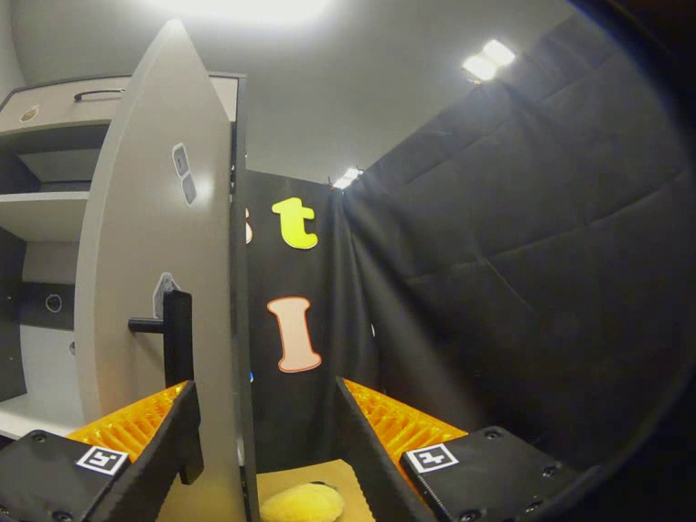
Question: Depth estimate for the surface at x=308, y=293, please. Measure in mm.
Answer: 1052 mm

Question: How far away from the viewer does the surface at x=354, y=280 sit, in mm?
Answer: 1172 mm

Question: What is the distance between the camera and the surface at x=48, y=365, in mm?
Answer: 337 mm

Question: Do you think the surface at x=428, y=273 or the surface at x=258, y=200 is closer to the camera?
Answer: The surface at x=428, y=273

